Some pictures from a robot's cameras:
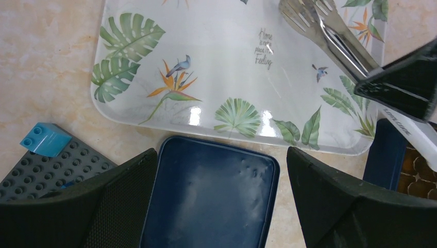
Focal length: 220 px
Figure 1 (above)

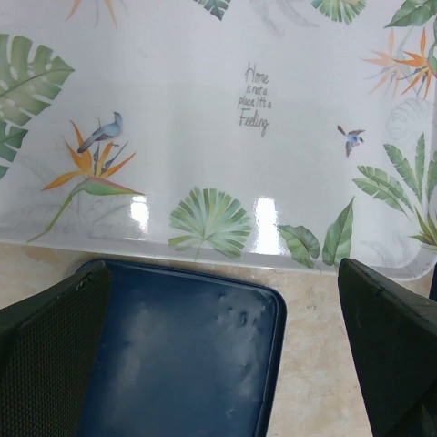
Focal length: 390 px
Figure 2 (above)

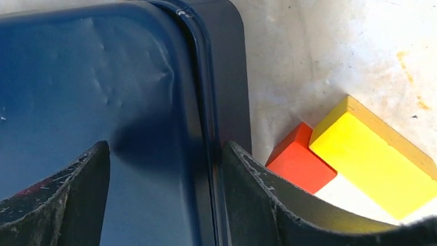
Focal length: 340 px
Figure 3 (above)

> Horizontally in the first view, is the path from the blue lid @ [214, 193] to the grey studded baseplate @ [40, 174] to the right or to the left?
left
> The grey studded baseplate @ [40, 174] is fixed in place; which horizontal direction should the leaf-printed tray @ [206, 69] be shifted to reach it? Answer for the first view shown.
left
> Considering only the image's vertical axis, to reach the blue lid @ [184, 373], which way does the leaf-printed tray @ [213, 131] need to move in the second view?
down
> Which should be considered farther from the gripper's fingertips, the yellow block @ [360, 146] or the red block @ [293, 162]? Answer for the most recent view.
the yellow block
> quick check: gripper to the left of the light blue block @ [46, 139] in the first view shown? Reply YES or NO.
NO
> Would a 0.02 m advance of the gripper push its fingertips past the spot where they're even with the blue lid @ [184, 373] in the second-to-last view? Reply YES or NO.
NO
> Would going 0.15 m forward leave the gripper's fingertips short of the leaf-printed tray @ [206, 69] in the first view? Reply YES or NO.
YES
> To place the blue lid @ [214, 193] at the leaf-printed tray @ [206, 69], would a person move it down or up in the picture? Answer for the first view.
up
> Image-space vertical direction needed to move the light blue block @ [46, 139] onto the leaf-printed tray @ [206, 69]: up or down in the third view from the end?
up
